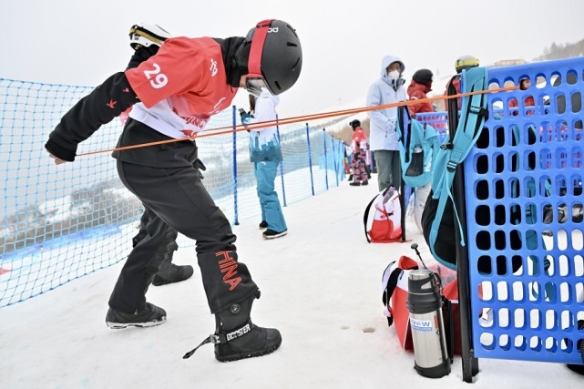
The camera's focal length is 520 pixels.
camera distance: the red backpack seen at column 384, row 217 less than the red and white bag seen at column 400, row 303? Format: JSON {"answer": false}
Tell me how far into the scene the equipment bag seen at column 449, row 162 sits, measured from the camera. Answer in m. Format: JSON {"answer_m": 1.56}
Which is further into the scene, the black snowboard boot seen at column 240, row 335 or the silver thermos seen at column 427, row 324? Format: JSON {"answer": "black snowboard boot"}
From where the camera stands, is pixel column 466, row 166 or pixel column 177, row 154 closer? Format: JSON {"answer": "pixel column 466, row 166"}
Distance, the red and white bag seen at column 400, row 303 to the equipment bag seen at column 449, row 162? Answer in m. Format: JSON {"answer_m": 0.63}
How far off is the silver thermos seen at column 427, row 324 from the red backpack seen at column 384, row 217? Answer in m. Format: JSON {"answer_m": 1.91}
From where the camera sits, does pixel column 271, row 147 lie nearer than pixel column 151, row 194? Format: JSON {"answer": false}
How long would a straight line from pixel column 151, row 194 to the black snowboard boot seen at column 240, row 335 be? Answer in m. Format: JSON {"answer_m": 0.61}
